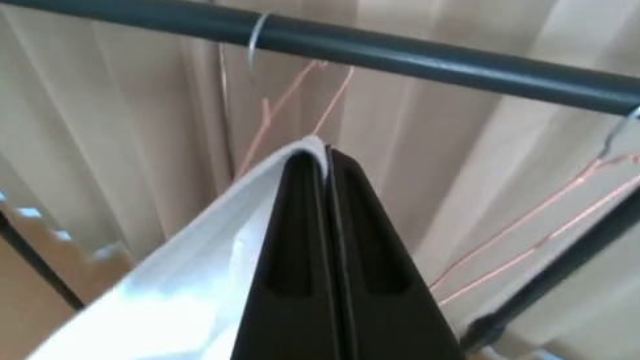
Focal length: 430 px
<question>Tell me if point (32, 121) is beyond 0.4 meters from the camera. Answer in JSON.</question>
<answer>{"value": true}</answer>
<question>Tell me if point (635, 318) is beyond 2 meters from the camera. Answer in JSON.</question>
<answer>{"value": false}</answer>
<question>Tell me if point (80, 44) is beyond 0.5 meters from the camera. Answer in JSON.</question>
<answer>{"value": true}</answer>
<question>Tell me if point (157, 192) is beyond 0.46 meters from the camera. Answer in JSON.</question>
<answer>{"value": true}</answer>
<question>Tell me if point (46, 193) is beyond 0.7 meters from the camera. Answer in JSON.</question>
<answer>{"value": true}</answer>
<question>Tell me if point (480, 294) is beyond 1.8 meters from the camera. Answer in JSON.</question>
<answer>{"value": false}</answer>
